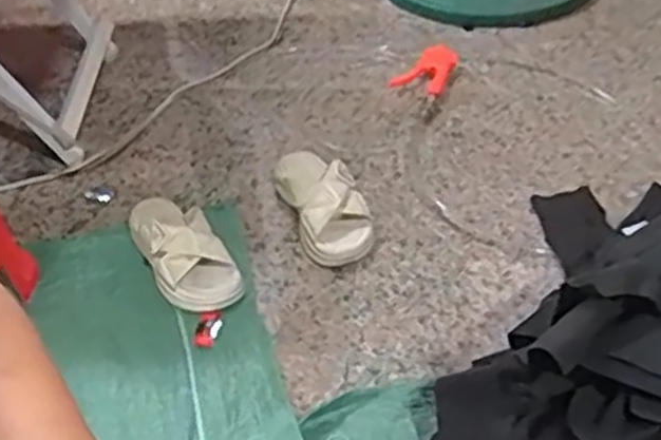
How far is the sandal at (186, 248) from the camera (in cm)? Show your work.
Edges: (148, 198), (218, 311)
Physical size ~ 18.5 cm
Size in the image = sqrt((218 - 148)**2 + (311 - 198)**2) = 133 px
Focal length ~ 820 px
Depth = focal length * physical size / size in the image = 820 * 18.5 / 133 = 114.1 cm
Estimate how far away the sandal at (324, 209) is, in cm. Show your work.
Edges: (297, 151), (351, 264)
Physical size ~ 18.2 cm
Size in the image = sqrt((351 - 297)**2 + (264 - 151)**2) = 125 px
Depth = focal length * physical size / size in the image = 820 * 18.2 / 125 = 119.4 cm
